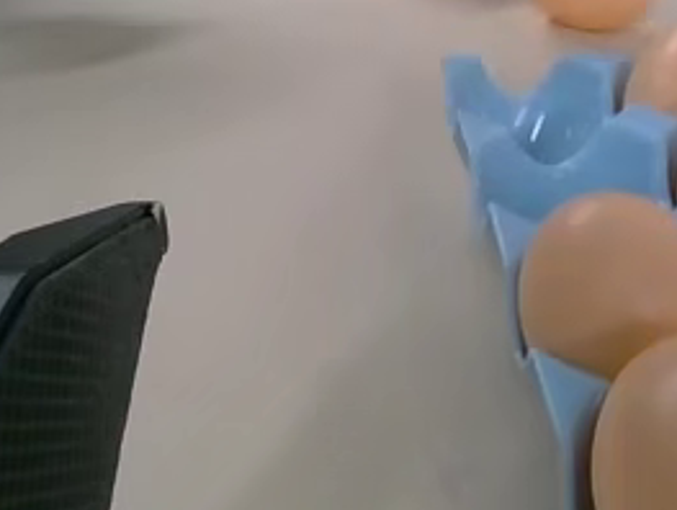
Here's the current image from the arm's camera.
How far apart are the carton at column 559, row 114 and the spot at column 438, row 91 in real space, point to point? -> 2.5 in.
In three-dimensional space, how far apart are the spot at column 325, row 6 and the spot at column 441, row 364? -> 8.0 in.
Is the distance from the camera to the carton at column 559, row 114 smaller than the distance from the camera to the spot at column 438, row 91? -> Yes.
Give me the depth of the spot at column 351, row 276. -> 10.3 in.
